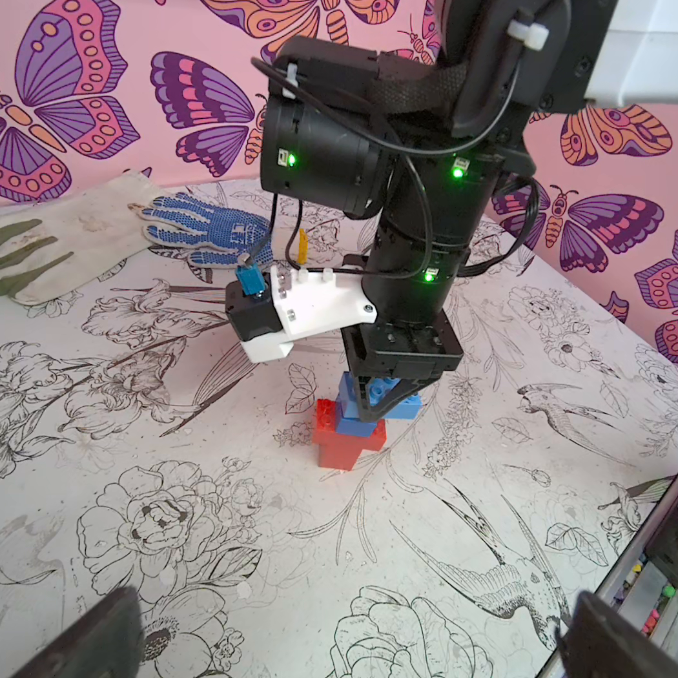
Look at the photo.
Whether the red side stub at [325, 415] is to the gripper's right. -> No.
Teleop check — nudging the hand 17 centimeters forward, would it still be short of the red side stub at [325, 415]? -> Yes.
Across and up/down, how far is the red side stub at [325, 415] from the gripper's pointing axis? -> Left by 2.8 centimeters, down by 11.8 centimeters.
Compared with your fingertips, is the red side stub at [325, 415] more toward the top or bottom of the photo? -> Top.
